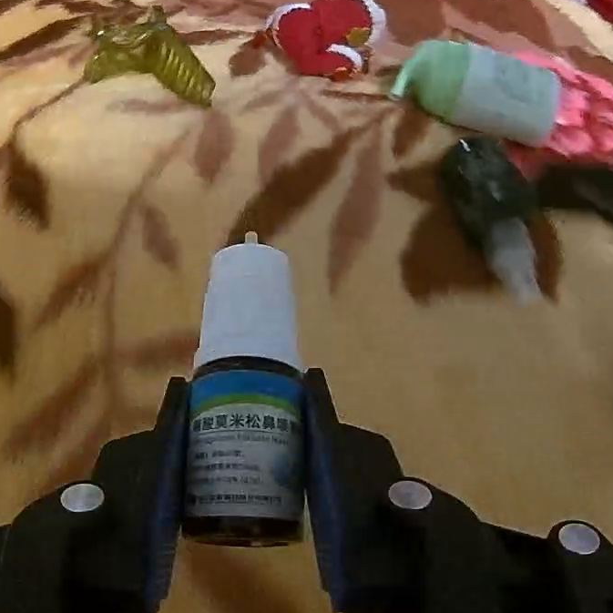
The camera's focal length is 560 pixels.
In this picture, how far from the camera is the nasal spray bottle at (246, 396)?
It's 10.3 centimetres away.
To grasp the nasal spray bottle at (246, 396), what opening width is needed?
The nasal spray bottle at (246, 396): about 2.2 centimetres.
